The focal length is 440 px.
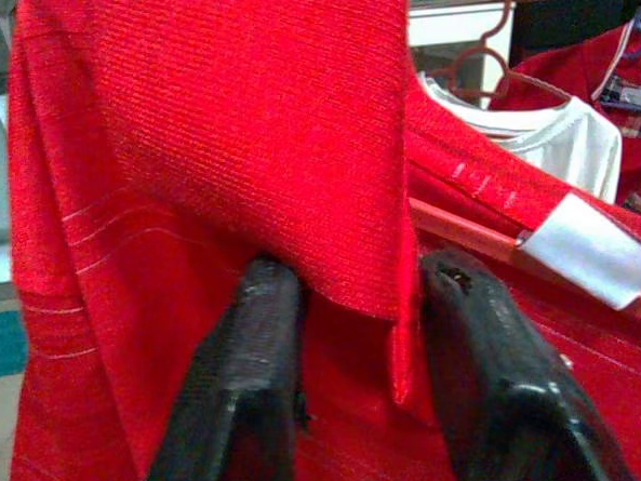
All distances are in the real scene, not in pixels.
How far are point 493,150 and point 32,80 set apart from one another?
0.105 m

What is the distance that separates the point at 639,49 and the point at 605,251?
2.097 ft

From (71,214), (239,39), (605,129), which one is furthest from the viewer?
(605,129)

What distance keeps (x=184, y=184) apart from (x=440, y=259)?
54 mm

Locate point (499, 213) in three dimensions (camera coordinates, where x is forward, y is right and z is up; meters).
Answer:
(0.095, 0.039, 0.006)

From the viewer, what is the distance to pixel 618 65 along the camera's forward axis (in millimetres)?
574

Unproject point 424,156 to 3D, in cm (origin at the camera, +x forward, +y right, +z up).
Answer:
(10.0, 2.4, 1.9)

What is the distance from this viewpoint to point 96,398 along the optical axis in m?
0.126

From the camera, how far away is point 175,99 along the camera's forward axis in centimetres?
7.7

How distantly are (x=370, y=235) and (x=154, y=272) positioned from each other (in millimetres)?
67

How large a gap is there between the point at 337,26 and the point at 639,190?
684 millimetres

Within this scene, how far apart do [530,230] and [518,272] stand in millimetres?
13

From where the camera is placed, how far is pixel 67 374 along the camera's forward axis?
12.1 cm

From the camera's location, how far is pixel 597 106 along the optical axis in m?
0.591

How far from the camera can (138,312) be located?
0.394 ft

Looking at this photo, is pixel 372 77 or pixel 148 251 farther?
pixel 148 251

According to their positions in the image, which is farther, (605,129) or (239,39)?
(605,129)

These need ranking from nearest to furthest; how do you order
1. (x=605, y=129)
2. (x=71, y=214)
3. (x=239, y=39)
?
(x=239, y=39) → (x=71, y=214) → (x=605, y=129)

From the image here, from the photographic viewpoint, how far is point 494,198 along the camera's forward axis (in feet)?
0.315

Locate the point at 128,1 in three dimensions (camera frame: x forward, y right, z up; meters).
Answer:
(0.078, -0.034, 0.042)

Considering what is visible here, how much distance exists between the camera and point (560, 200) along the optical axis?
0.308 feet

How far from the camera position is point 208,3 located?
76 millimetres

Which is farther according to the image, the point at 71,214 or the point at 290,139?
the point at 71,214
